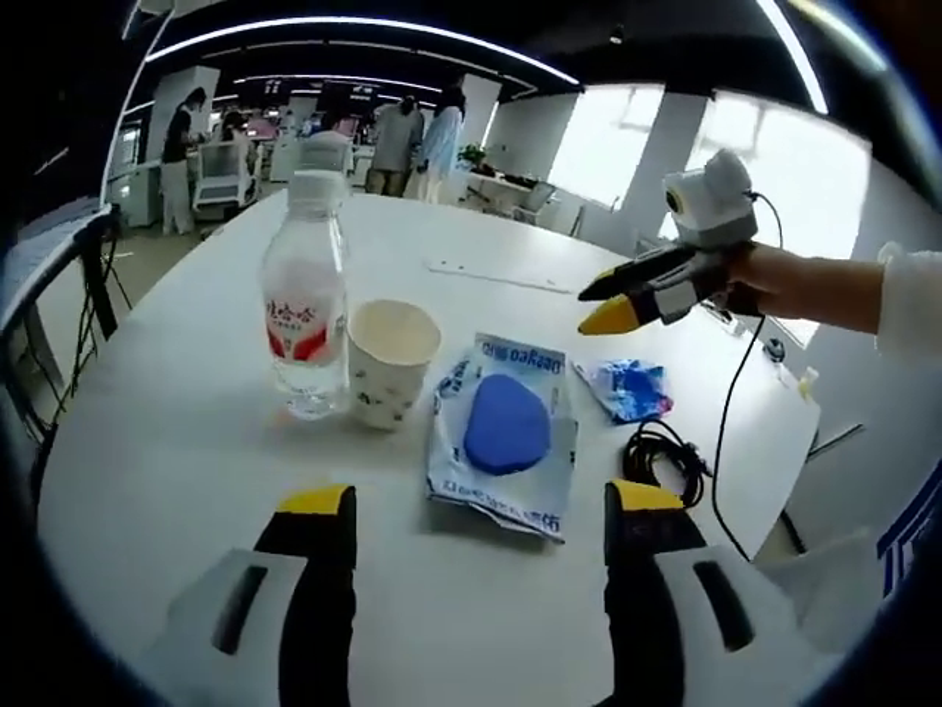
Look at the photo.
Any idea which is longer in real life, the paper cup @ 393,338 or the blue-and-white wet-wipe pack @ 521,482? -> the blue-and-white wet-wipe pack
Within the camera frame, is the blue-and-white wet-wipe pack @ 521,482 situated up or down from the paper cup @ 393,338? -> down
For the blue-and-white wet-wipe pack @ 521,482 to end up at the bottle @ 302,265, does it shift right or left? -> left
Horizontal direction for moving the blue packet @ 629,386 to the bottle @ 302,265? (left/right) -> left
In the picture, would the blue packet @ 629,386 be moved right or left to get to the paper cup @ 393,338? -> left
